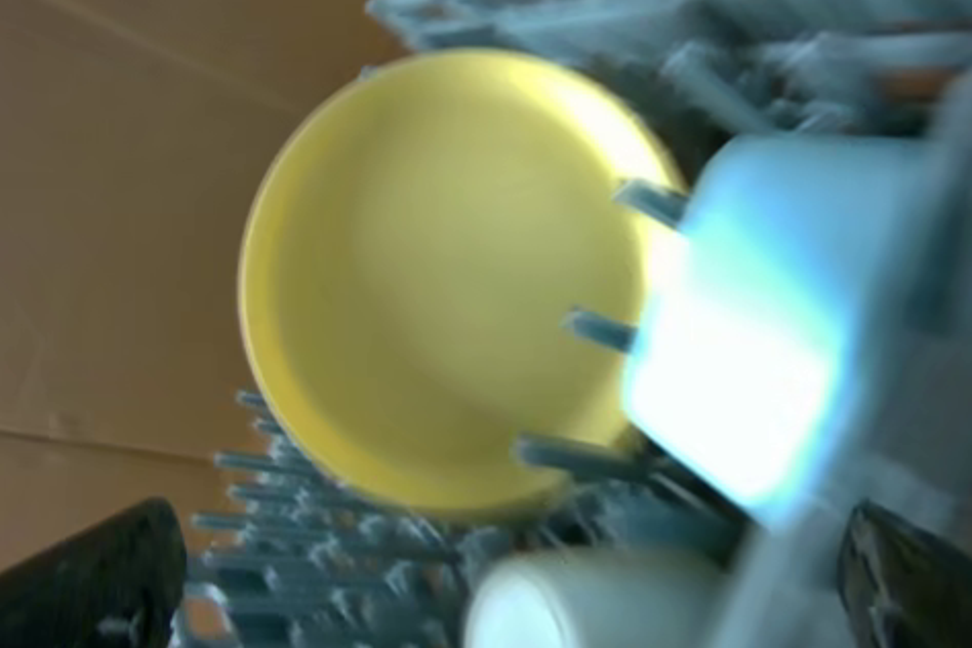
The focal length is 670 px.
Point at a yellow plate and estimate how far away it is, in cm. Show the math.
Position in the image: (437, 230)
Endpoints: (398, 502), (497, 52)
Size in pixels = √((497 − 398)² + (502 − 52)²) = 461 px
Actual size ≈ 19.0 cm
Depth = focal length × actual size ÷ size in pixels = 670 × 19.0 ÷ 461 = 27.6 cm
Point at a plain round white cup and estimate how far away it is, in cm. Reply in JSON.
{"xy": [587, 616], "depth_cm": 19.3}
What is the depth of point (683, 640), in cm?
19.6
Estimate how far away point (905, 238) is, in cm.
15.9
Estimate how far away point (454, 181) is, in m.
0.29
